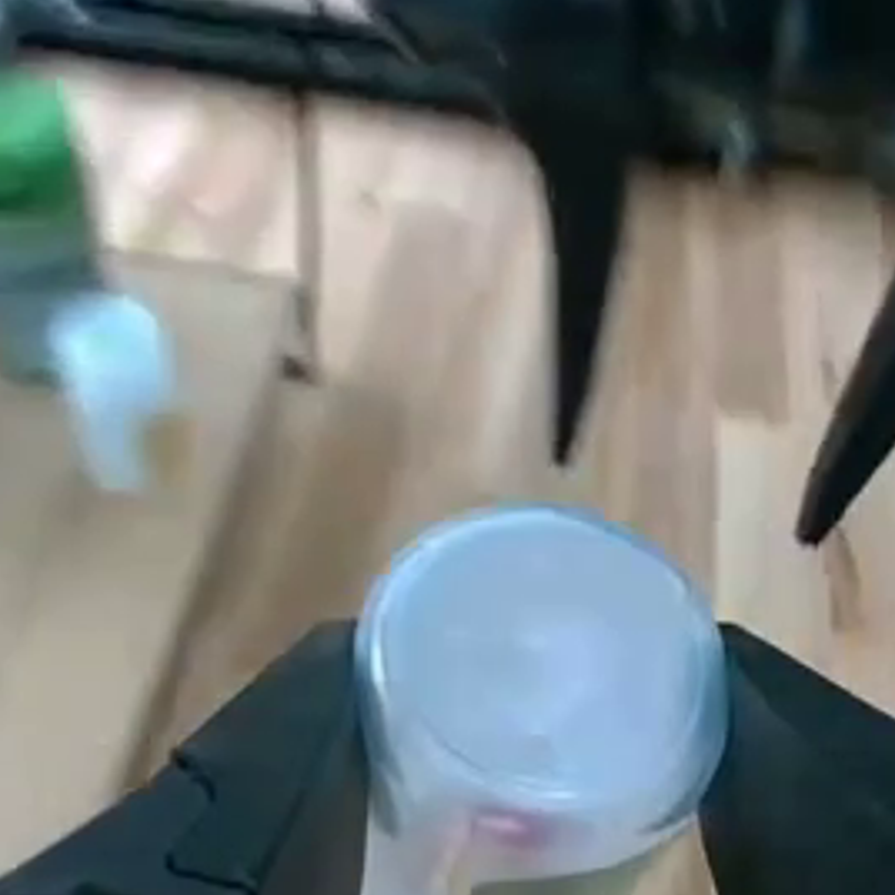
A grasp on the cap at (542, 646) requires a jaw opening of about 3.2 centimetres.
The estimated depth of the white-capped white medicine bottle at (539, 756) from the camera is 9.0 centimetres.
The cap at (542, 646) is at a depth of 9.6 centimetres.
